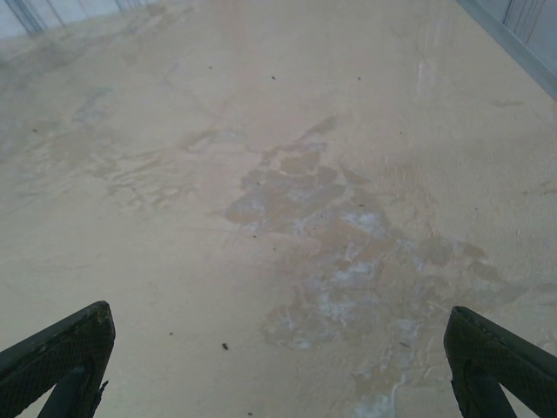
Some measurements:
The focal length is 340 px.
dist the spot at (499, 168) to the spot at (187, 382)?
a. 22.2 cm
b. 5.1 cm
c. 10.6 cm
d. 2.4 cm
a
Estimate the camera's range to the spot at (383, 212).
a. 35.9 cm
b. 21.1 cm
b
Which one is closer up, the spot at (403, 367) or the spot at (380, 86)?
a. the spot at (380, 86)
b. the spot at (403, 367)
b
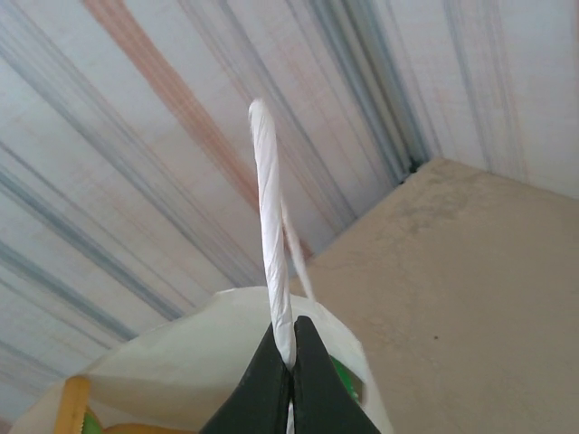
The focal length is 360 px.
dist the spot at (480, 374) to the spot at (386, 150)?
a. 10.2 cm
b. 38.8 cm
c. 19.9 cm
b
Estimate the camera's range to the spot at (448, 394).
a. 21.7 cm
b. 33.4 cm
b
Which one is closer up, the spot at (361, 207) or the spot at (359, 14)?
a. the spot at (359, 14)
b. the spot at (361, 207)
a
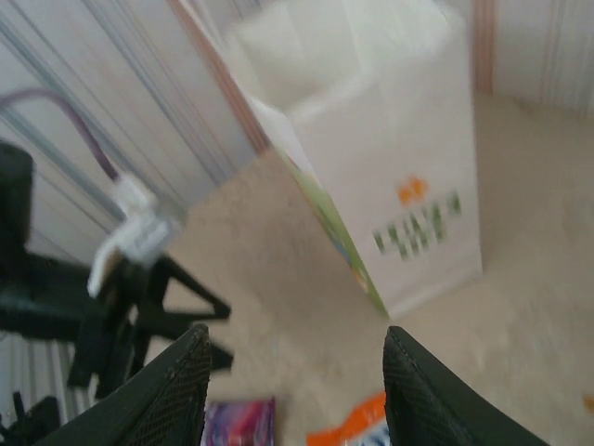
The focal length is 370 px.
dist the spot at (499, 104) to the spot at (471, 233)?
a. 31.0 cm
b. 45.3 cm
a
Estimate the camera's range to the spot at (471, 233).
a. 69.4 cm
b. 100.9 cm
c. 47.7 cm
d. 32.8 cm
d
